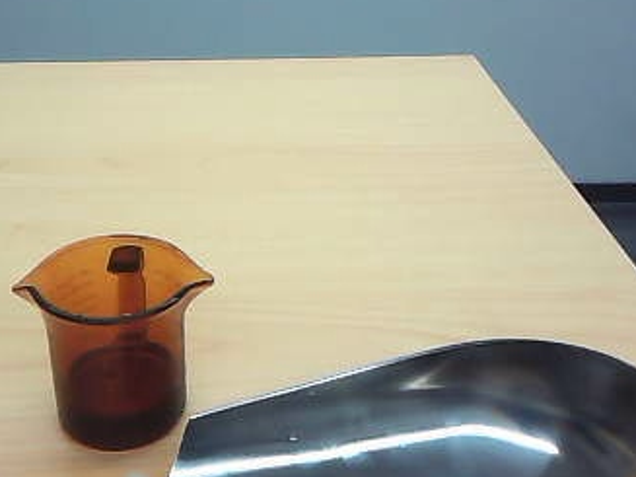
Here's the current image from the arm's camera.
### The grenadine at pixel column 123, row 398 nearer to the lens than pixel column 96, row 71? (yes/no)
yes

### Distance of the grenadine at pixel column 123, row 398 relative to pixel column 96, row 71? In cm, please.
~42.5 centimeters

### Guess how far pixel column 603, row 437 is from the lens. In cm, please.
~29.3 centimeters

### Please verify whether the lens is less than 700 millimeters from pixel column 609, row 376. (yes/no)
yes

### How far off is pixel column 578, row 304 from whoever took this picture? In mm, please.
~431 millimeters

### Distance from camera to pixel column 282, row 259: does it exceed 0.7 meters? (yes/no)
no

